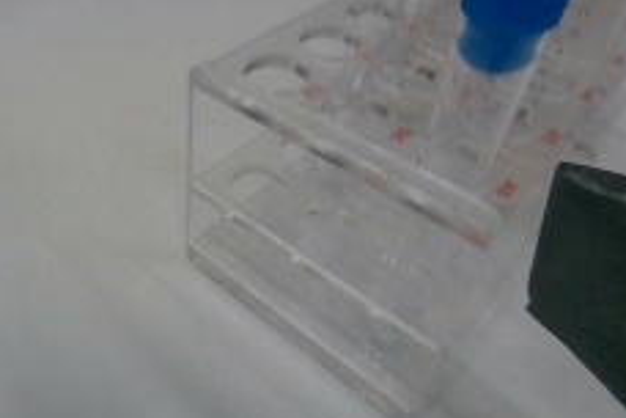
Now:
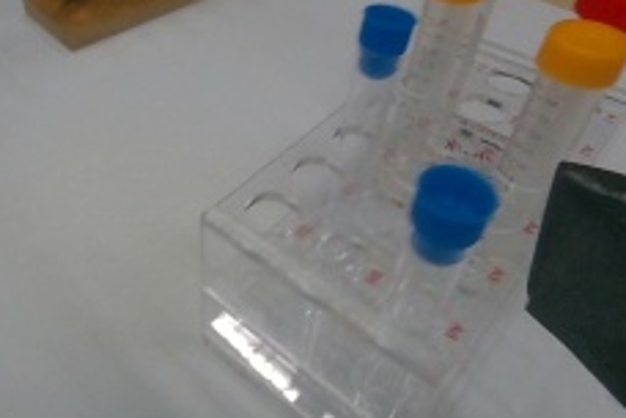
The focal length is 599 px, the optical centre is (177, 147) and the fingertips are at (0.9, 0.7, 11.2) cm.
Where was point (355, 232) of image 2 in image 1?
[377, 93]
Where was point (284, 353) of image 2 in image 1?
[284, 249]
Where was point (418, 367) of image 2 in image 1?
[464, 225]
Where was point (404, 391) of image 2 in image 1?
[442, 266]
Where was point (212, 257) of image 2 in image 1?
[201, 145]
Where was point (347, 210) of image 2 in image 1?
[366, 74]
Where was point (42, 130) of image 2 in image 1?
[19, 54]
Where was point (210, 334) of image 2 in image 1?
[196, 245]
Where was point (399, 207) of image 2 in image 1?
[429, 76]
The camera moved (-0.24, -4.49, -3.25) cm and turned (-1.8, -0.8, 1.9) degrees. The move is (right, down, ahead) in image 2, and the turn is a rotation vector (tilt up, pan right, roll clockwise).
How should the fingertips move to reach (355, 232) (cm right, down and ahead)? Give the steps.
In image 1: (377, 93)
Lens distortion: small
With the camera's turn undone = (377, 93) rotated by (1.8, 0.8, -1.9) degrees = (385, 67)
Parallax in y = 67 - 232 = -165 px
Pixels from centre = 67 - 147 = -80 px
Depth = (focal length * move down - pixels from centre * move ahead) / parallax = (599 * (-4.49) - (-80) * (-3.25)) / (-165) = (-2689.51 - 260) / (-165) = -2949.51 / (-165) = 17.9 cm
Right of the camera = (x - centre x) * depth / focal length = (355 - 177) * 17.9 / 599 = 5.3 cm
Down from the camera = (y - centre y) * depth / focal length = (232 - 147) * 17.9 / 599 = 2.5 cm
Offset = (right, down, depth) - fingertips = (5.3, 2.5, 17.9) - (0.9, 0.7, 11.2) = (4.4, 1.8, 6.7) cm
Between the fingers? no
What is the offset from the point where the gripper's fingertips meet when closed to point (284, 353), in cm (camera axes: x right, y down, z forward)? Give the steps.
In image 1: (284, 249)
Lens distortion: small
With the camera's turn undone = (284, 249) rotated by (1.8, 0.8, -1.9) degrees = (295, 226)
Parallax in y = 226 - 353 = -127 px
Pixels from centre = 226 - 147 = 79 px
Depth = (focal length * move down - pixels from centre * move ahead) / parallax = (599 * (-4.49) - 79 * (-3.25)) / (-127) = (-2689.51 - (-256.75)) / (-127) = -2432.76 / (-127) = 19.2 cm
Right of the camera = (x - centre x) * depth / focal length = (284 - 177) * 19.2 / 599 = 3.4 cm
Down from the camera = (y - centre y) * depth / focal length = (353 - 147) * 19.2 / 599 = 6.6 cm
Offset = (right, down, depth) - fingertips = (3.4, 6.6, 19.2) - (0.9, 0.7, 11.2) = (2.5, 5.9, 8.0) cm
Between the fingers? no
